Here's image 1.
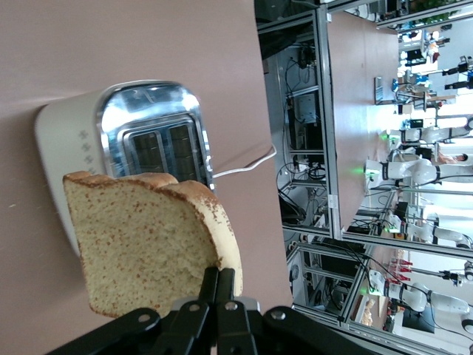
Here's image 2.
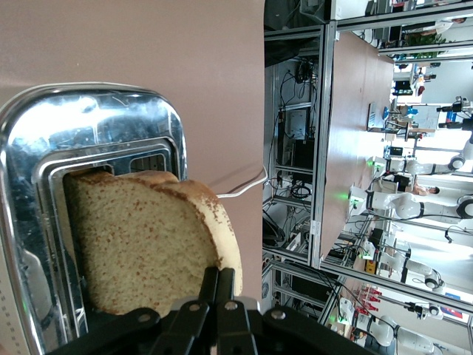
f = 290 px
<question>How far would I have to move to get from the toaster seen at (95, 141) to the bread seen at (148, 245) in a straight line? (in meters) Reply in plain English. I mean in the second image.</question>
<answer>Straight-line distance, the toaster seen at (95, 141) to the bread seen at (148, 245): 0.081 m.</answer>
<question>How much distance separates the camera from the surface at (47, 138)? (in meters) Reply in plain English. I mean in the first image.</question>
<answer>Measured from the camera, the surface at (47, 138) is 0.351 m away.</answer>
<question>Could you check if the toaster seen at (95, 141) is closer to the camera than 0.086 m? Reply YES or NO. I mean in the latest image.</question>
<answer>NO.</answer>
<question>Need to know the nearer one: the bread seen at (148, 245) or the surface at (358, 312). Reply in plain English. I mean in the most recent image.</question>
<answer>Between the bread seen at (148, 245) and the surface at (358, 312), the one more in the foreground is the bread seen at (148, 245).</answer>
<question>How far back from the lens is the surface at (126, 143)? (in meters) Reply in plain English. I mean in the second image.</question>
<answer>The camera sees the surface at (126, 143) at a depth of 0.214 m.</answer>
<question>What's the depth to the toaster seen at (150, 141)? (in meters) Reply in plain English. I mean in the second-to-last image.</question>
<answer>The toaster seen at (150, 141) appears at a camera distance of 0.323 m.</answer>
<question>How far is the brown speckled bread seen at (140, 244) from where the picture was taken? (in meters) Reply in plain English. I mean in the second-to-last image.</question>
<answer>The distance from the camera to the brown speckled bread seen at (140, 244) is 0.177 m.</answer>
